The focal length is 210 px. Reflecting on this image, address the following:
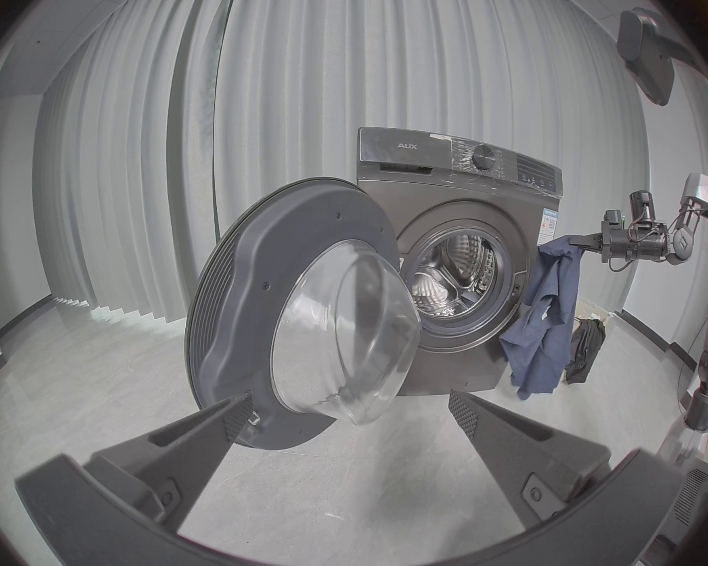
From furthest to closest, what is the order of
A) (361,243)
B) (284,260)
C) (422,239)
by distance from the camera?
(422,239)
(361,243)
(284,260)

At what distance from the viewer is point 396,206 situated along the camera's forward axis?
18.60 inches

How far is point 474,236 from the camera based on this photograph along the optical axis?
0.57 m

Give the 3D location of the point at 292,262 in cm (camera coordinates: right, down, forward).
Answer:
(-6.5, -2.2, 21.6)

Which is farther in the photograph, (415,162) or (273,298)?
(415,162)

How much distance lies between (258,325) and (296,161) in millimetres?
941

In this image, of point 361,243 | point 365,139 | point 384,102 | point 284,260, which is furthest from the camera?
point 384,102

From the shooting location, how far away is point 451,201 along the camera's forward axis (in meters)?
0.46

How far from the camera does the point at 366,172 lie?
0.45 m

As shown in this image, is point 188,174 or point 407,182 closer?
point 407,182

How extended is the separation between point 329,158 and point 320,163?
1.91 inches

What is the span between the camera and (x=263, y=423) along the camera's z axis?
8.63 inches

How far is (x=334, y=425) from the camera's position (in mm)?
611

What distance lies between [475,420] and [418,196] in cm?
47.8

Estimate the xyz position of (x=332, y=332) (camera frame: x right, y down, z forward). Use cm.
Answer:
(-2.5, 5.6, 23.2)

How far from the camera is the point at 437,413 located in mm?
653

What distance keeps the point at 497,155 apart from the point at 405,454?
87.0 cm

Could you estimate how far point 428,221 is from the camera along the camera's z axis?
49.2cm

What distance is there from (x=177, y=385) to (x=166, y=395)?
67 millimetres

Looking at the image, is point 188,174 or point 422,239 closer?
point 422,239

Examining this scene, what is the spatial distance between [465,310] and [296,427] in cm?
62.4

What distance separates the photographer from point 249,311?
18.3cm

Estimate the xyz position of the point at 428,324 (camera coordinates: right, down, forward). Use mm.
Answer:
(226, 124, 606)
